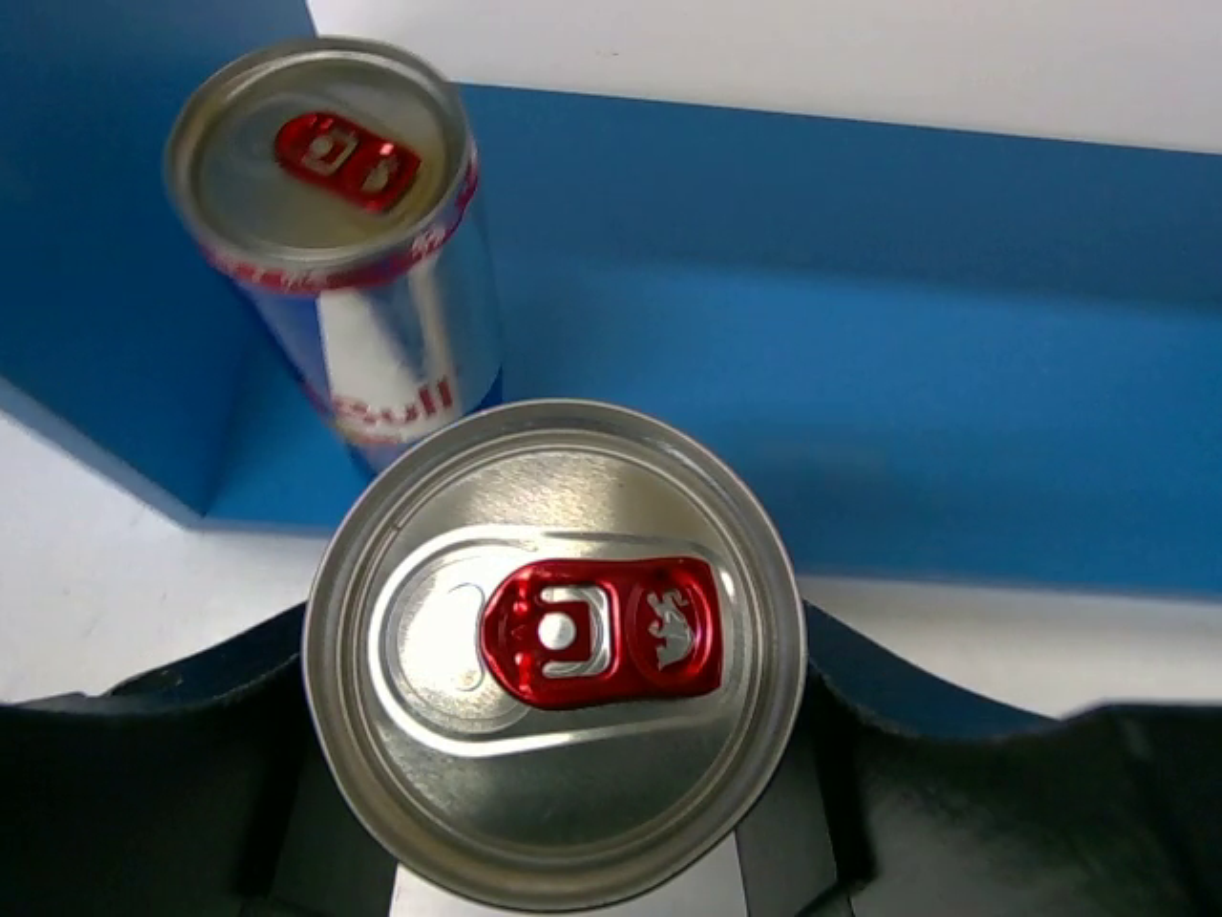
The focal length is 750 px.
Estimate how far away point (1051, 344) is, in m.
0.283
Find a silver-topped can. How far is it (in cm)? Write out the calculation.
Position in the image: (554, 654)
Opposite edges: (361, 820), (746, 489)
Size in the image = √((746 − 361)² + (820 − 489)²) = 508 px
Real size ≈ 5.4 cm
Depth = focal length × real size ÷ size in the image = 750 × 5.4 ÷ 508 = 8.0 cm
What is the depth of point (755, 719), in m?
0.079
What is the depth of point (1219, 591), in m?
0.251
